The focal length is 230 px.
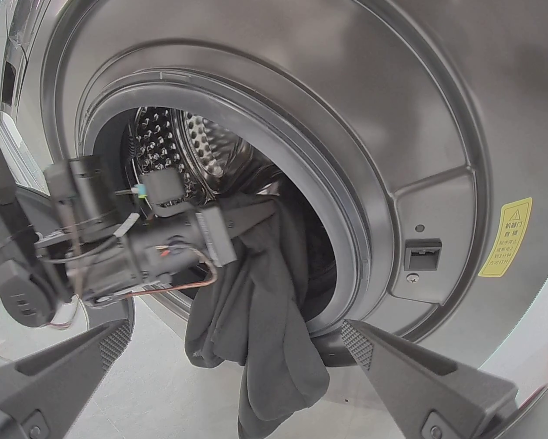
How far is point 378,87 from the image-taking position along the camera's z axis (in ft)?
0.275

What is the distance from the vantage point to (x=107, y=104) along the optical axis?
0.419 ft

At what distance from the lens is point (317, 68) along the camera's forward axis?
87mm

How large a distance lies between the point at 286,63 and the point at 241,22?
0.029m

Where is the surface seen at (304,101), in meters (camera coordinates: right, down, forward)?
(0.016, -0.055, 0.100)

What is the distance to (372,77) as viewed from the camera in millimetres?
82

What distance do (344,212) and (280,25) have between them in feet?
0.322

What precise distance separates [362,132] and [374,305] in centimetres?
14.2

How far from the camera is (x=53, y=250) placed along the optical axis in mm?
129

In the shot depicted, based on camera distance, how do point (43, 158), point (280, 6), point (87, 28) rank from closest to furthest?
point (280, 6) < point (87, 28) < point (43, 158)

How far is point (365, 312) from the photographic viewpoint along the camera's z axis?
0.188 m

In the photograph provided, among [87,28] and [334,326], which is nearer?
[87,28]

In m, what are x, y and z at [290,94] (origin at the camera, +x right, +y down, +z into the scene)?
(0.009, -0.058, 0.099)

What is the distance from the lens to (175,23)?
0.086m

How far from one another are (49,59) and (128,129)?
0.371 ft

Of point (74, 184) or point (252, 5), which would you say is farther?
point (74, 184)

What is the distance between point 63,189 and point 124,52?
0.109 m

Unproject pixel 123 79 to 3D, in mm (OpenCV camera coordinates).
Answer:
(-99, -96, 115)

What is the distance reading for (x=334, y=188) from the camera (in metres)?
0.120

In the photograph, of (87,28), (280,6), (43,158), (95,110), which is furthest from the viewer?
(43,158)

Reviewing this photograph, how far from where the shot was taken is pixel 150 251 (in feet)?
0.538

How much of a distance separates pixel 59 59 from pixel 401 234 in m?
0.292

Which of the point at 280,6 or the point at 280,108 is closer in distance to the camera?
the point at 280,6
